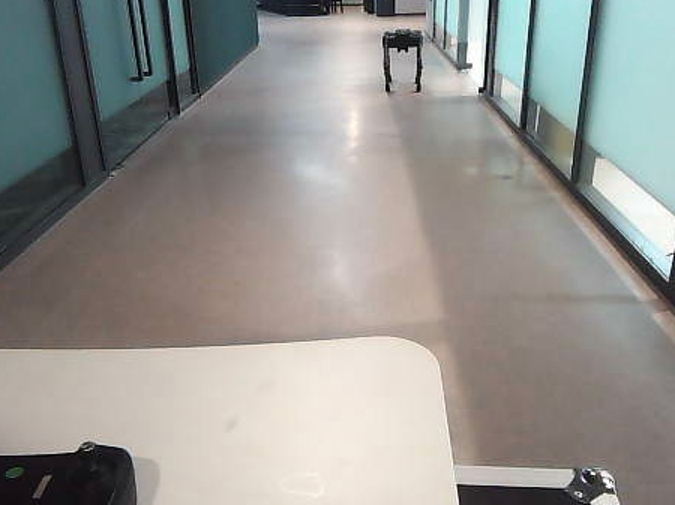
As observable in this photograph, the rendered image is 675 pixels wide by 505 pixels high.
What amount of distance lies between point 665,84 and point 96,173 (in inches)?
98.45

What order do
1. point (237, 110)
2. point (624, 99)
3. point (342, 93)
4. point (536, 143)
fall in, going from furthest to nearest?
1. point (342, 93)
2. point (237, 110)
3. point (536, 143)
4. point (624, 99)

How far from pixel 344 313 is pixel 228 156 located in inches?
74.58

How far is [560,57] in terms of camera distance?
10.659 feet

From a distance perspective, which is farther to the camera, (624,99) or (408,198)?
(408,198)

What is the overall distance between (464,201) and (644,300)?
3.451 feet

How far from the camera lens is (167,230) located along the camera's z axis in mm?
2769

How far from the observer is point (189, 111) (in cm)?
477.1

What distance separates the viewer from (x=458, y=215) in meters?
2.854

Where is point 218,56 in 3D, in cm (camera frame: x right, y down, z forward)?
(-93.9, -155.0, 543.7)

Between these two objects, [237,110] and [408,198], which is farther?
[237,110]

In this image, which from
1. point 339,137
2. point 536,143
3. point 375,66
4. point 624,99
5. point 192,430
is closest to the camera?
point 192,430

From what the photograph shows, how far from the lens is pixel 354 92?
17.176ft

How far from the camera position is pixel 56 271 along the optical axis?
7.887 ft

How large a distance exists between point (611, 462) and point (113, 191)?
253.0 centimetres

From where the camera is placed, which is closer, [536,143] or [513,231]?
[513,231]

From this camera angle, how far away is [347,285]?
2.265 meters

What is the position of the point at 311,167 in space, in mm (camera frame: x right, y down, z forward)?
(-136, -442, 3534)

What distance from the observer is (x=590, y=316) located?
79.86 inches

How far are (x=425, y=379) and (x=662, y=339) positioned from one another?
159.6 centimetres

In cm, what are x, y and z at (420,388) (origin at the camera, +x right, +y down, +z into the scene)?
(6.6, 10.8, 53.7)

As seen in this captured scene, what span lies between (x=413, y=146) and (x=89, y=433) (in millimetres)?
3509

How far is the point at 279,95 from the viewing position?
5.189 metres
